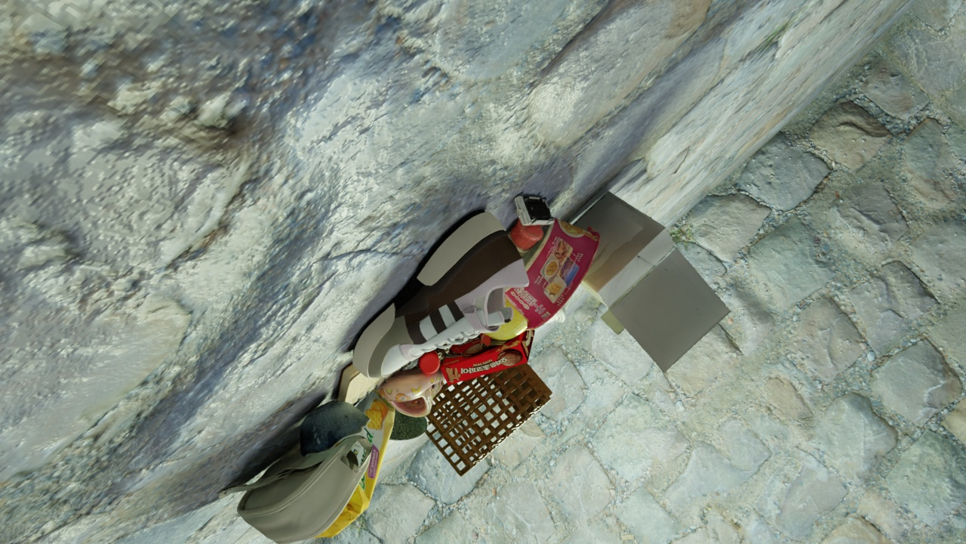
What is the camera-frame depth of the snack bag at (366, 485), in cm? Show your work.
Edges: (382, 398), (333, 536)
Physical size across the line of sight ≈ 25.1 cm
Size in pixels = √((382 − 333)² + (536 − 398)²) = 146 px
Focal length ≈ 690 px
Depth = focal length × physical size ÷ size in pixels = 690 × 25.1 ÷ 146 = 118.6 cm
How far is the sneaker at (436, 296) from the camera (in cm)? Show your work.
Edges: (504, 226), (365, 375)
Physical size across the line of sight ≈ 25.4 cm
Size in pixels = √((504 − 365)² + (375 − 226)²) = 204 px
Depth = focal length × physical size ÷ size in pixels = 690 × 25.4 ÷ 204 = 85.9 cm
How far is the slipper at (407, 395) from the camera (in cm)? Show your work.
Edges: (378, 387), (442, 387)
Physical size across the line of sight ≈ 11.3 cm
Size in pixels = 442 − 378 = 64 px
Depth = focal length × physical size ÷ size in pixels = 690 × 11.3 ÷ 64 = 121.8 cm
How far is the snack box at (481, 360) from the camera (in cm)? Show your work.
Edges: (440, 369), (531, 343)
Physical size across the line of sight ≈ 17.4 cm
Size in pixels = √((531 − 440)² + (369 − 343)²) = 95 px
Depth = focal length × physical size ÷ size in pixels = 690 × 17.4 ÷ 95 = 126.4 cm
